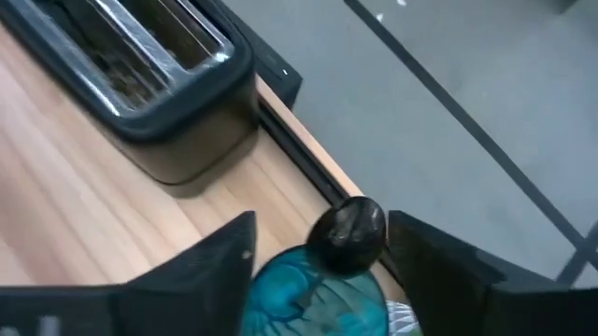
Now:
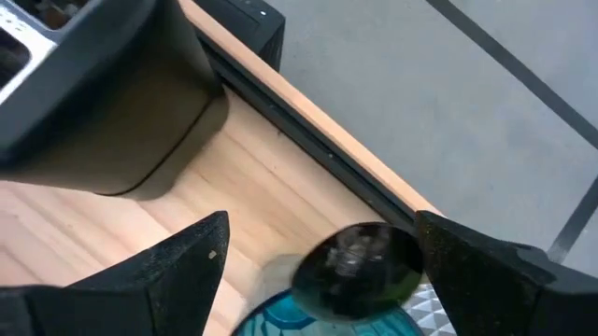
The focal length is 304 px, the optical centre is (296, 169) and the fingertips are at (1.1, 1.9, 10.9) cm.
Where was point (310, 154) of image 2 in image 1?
[314, 183]
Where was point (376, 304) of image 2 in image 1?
[354, 266]
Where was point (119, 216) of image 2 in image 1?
[158, 207]
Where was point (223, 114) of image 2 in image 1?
[254, 144]
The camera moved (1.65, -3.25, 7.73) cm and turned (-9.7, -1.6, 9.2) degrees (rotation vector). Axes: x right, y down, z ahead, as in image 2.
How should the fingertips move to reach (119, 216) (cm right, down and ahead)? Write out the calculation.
Match in image 1: (158, 207)
Lens distortion: small
With the camera's turn undone = (158, 207) rotated by (9.7, 1.6, -9.2) degrees = (173, 176)
Shift in x = 173 - 119 = 54 px
Pixels from centre = 173 - 296 = -123 px
Depth = (focal length * move right - pixels from centre * move ahead) / shift = (304 * 1.65 - (-123) * 7.73) / 54 = (501.6 - (-950.79)) / 54 = 1452.39 / 54 = 26.9 cm
Right of the camera ≈ -15.9 cm
Down from the camera ≈ 4.1 cm
From the fingertips = (right, down, depth) - fingertips = (-15.9, 4.1, 26.9) - (1.1, 1.9, 10.9) = (-17.0, 2.2, 16.0) cm
If I closed now, would that point be between the fingertips? no
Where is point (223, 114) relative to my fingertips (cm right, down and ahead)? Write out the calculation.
Match in image 1: (254, 144)
Lens distortion: small
With the camera's turn undone = (254, 144) rotated by (9.7, 1.6, -9.2) degrees = (254, 98)
Shift in x = 254 - 223 = 31 px
Pixels from centre = 254 - 296 = -42 px
Depth = (focal length * move right - pixels from centre * move ahead) / shift = (304 * 1.65 - (-42) * 7.73) / 31 = (501.6 - (-324.66)) / 31 = 826.26 / 31 = 26.7 cm
Right of the camera = (x - centre x) * depth / focal length = (223 - 296) * 26.7 / 304 = -6.4 cm
Down from the camera = (y - centre y) * depth / focal length = (114 - 169) * 26.7 / 304 = -4.8 cm
From the fingertips = (right, down, depth) - fingertips = (-6.4, -4.8, 26.7) - (1.1, 1.9, 10.9) = (-7.5, -6.7, 15.8) cm
If I closed now, would that point be between the fingertips? no
